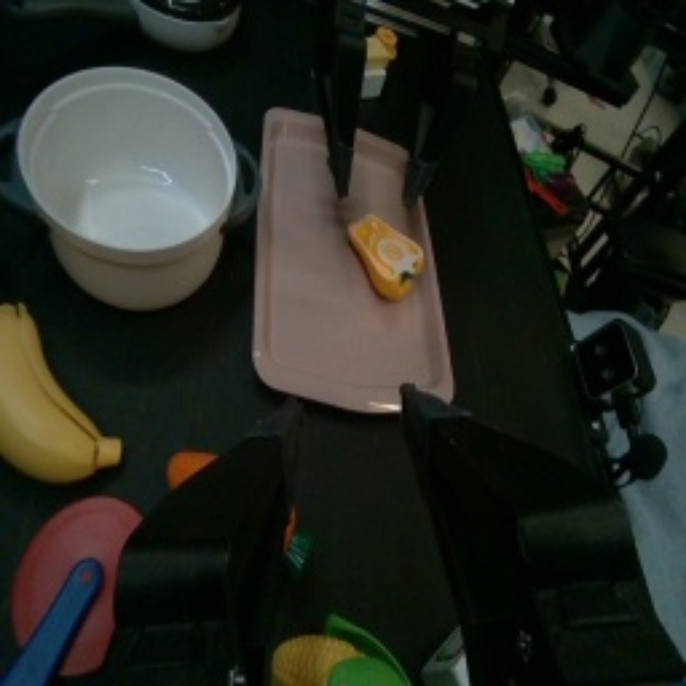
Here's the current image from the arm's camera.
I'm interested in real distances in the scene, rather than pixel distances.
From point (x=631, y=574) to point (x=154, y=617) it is 3 inches.
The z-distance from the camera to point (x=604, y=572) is 3 inches.
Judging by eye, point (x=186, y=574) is 3 inches from the camera.
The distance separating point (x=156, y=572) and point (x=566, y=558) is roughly 3 inches.
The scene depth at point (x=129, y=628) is 3 inches.
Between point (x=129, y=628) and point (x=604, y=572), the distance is 3 inches.
